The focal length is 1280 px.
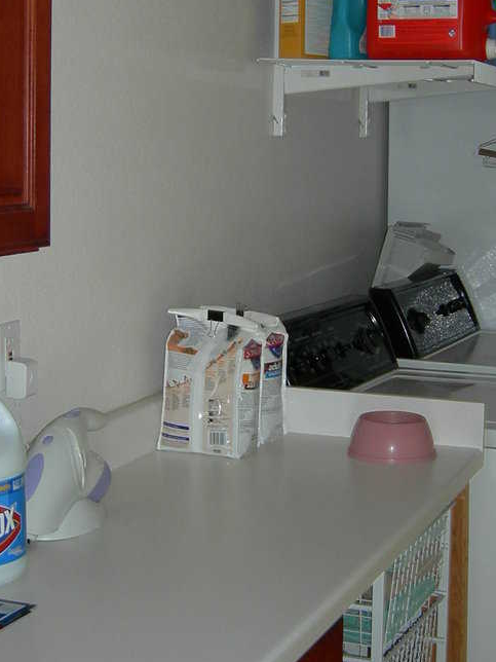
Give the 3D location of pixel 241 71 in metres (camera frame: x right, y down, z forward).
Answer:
(-0.01, -0.58, 2.84)

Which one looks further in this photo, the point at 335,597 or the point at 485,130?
the point at 485,130

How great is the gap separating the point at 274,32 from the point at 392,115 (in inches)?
40.9

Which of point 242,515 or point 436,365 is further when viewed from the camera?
point 436,365

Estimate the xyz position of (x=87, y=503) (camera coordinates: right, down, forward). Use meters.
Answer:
(-0.24, 0.26, 1.93)

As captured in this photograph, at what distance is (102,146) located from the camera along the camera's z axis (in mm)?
2257

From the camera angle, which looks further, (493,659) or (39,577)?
(493,659)

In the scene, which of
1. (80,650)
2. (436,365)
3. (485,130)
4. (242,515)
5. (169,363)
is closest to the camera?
(80,650)

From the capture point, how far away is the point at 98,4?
7.21ft

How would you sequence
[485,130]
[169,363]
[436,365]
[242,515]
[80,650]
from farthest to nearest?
[485,130], [436,365], [169,363], [242,515], [80,650]

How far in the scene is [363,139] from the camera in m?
3.79

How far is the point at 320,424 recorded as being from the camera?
2575mm

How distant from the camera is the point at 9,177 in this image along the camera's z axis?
142cm

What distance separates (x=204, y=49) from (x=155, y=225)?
420 millimetres

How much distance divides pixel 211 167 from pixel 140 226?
358 mm

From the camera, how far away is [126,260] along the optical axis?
238 cm

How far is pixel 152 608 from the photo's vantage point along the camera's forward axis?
5.24 feet

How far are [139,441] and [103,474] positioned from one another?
37 cm

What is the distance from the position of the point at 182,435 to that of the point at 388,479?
404 mm

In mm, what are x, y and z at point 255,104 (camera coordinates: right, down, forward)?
(17, -522, 2929)

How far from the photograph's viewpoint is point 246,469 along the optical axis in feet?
7.53

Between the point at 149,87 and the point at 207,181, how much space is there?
35 cm

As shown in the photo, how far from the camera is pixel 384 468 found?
2.31m
